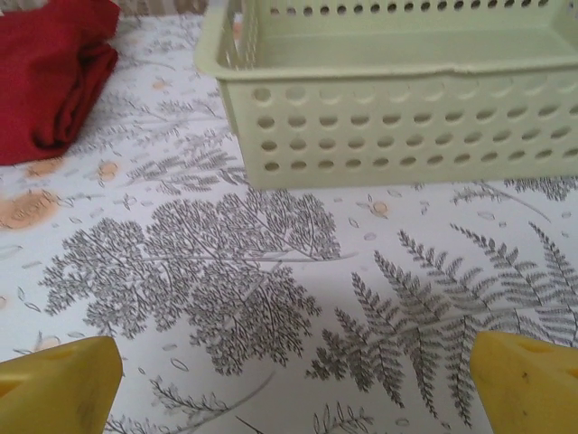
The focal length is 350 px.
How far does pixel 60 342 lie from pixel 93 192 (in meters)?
0.094

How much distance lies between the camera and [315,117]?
16.4cm

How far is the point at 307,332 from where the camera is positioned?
0.525 ft

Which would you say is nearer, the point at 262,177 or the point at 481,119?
the point at 481,119

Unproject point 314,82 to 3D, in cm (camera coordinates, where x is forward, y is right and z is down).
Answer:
(14.9, 1.0, -5.7)

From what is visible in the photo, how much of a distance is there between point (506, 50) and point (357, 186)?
206 mm

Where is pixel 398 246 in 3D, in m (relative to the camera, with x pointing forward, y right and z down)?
(0.186, 0.056, 0.016)

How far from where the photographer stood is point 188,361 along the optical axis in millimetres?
154

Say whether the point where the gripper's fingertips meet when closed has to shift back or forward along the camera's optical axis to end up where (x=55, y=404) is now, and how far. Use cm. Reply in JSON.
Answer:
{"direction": "back", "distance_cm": 2.3}

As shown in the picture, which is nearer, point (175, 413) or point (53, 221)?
point (175, 413)

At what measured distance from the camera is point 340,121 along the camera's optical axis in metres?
0.166

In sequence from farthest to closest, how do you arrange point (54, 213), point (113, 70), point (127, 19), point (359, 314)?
point (127, 19)
point (113, 70)
point (54, 213)
point (359, 314)

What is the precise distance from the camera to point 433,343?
155 mm

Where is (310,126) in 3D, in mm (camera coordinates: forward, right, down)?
(169, 9, -43)

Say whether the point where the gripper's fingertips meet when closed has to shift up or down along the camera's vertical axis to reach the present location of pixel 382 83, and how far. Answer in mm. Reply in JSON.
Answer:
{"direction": "up", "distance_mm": 92}

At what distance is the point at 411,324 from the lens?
0.160 m

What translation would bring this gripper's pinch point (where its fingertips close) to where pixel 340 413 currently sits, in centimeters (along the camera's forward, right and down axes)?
(4.6, 1.8, 4.3)

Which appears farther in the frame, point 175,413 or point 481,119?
point 481,119

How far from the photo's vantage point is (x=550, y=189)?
0.205 m

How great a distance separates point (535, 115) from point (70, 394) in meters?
0.208

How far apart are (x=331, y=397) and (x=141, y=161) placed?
18.4 centimetres

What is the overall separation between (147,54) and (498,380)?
1.160ft

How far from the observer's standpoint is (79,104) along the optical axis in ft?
0.837

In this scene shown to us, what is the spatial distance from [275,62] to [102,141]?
0.149 m

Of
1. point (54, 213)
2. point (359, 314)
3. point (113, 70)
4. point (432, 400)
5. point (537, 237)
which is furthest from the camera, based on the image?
point (113, 70)

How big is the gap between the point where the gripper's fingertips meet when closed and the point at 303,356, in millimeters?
65

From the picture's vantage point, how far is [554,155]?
0.191 meters
